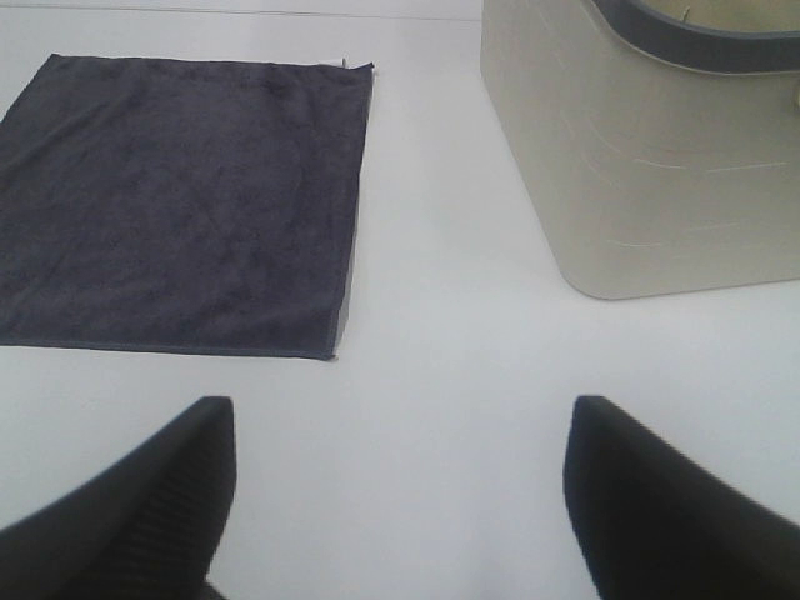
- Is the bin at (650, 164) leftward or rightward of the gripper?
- right
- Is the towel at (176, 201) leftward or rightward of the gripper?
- left
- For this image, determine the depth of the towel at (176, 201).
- around 503 mm
